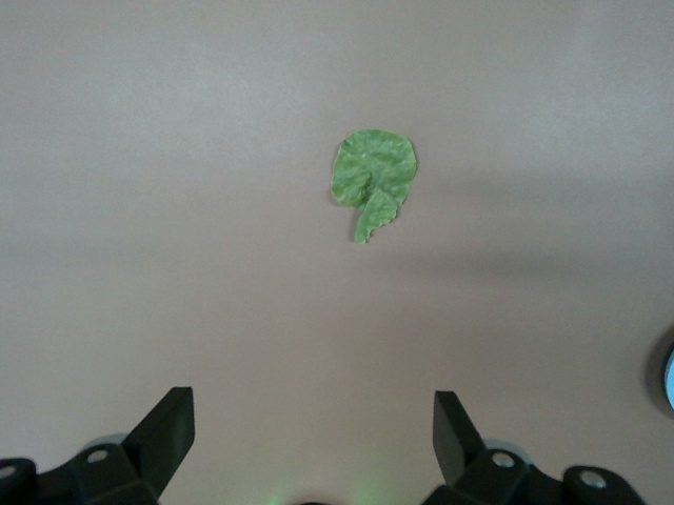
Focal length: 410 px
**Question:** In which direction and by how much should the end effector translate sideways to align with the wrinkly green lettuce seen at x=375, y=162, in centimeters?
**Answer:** About 5.5 centimeters right, I think.

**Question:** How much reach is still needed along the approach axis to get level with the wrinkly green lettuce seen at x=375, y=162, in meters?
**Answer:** That'd be 0.375 meters.

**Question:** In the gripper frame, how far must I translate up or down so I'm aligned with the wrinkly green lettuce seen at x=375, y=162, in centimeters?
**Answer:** Move 15.1 centimeters up.

